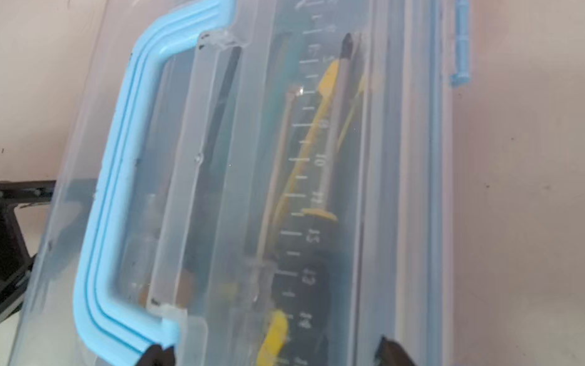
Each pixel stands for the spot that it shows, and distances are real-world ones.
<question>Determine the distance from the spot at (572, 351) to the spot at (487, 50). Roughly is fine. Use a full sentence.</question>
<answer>A straight line from the spot at (572, 351) to the spot at (487, 50) would be 6in long.</answer>
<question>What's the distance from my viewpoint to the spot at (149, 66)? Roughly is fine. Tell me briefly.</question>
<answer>The spot at (149, 66) is at a depth of 7in.</answer>
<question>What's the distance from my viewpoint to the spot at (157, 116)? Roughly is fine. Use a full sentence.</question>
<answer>Looking through the camera, the spot at (157, 116) is about 7in away.</answer>
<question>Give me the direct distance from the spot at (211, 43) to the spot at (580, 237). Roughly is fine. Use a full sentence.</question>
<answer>Between the spot at (211, 43) and the spot at (580, 237), the distance is 7in.</answer>
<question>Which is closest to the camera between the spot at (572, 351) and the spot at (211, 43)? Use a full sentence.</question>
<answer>In this photo, of the spot at (572, 351) and the spot at (211, 43), the one closer to the camera is the spot at (211, 43).</answer>
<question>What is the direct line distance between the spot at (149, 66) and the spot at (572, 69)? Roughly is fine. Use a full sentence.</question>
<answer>In the real scene, the spot at (149, 66) and the spot at (572, 69) are separated by 8in, point to point.</answer>
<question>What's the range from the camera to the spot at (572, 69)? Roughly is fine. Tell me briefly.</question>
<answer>The depth of the spot at (572, 69) is 9in.</answer>
